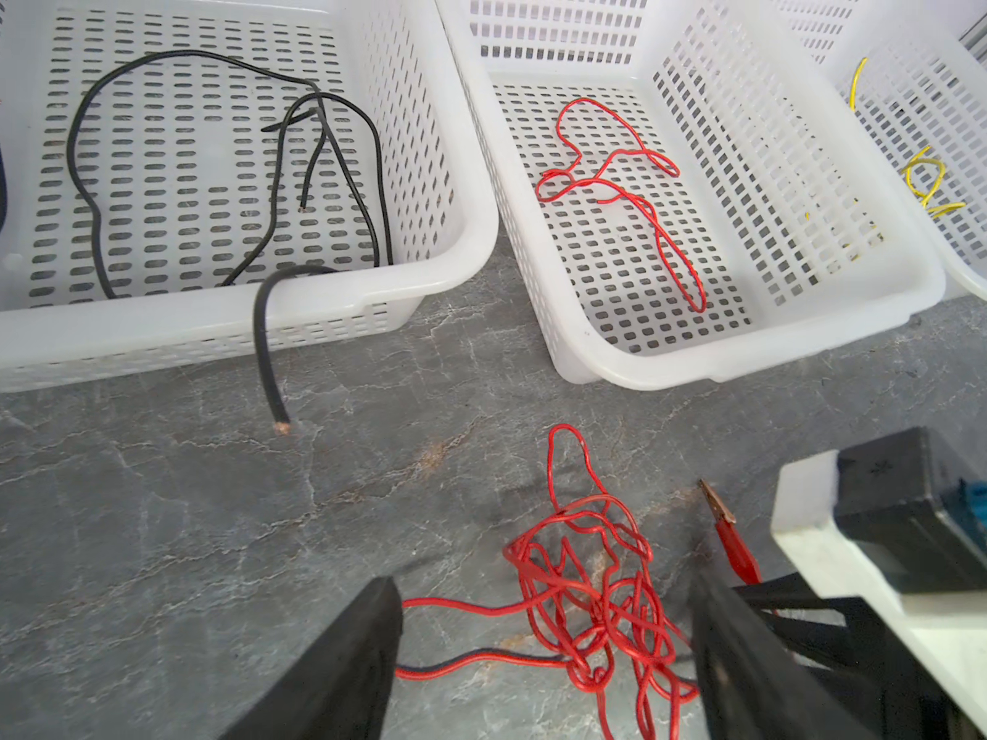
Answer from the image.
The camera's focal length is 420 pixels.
The end effector points straight at the white basket located at column 181, row 152 after shifting 220 millimeters left and 82 millimeters up.
The fingertips would draw level with the white basket located at column 181, row 152 after a forward move of 231 millimeters.
